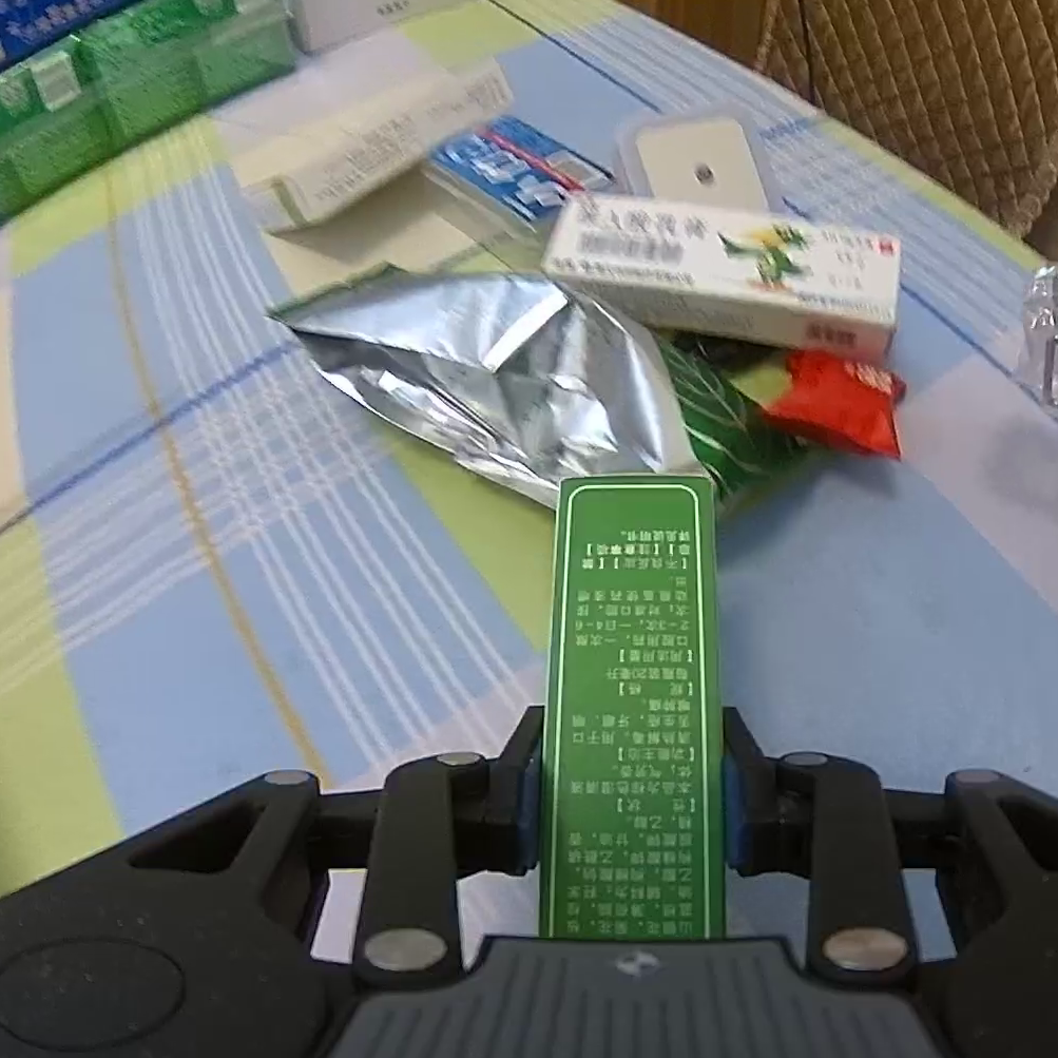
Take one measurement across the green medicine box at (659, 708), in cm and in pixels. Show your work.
Actual span ≈ 3.0 cm
Edge pixels: (545, 708), (722, 708)
Apparent span = 722 - 545 = 177 px
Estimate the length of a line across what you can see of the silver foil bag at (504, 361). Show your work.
Actual span ≈ 6.9 cm
Edge pixels: (454, 462), (546, 278)
Apparent span = √((546 - 454)² + (462 - 278)²) = 206 px
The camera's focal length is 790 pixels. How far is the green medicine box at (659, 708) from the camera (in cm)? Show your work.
Depth = focal length · actual span / apparent span = 790 · 3.0 / 177 = 13.4 cm
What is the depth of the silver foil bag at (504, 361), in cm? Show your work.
Depth = focal length · actual span / apparent span = 790 · 6.9 / 206 = 26.5 cm
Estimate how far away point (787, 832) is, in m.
0.10
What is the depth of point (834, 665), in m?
0.24
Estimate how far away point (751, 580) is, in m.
0.26
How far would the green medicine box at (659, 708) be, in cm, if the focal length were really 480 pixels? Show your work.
Depth = focal length · actual span / apparent span = 480 · 3.0 / 177 = 8.1 cm
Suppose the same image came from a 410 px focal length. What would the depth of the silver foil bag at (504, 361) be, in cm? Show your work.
Depth = focal length · actual span / apparent span = 410 · 6.9 / 206 = 13.7 cm
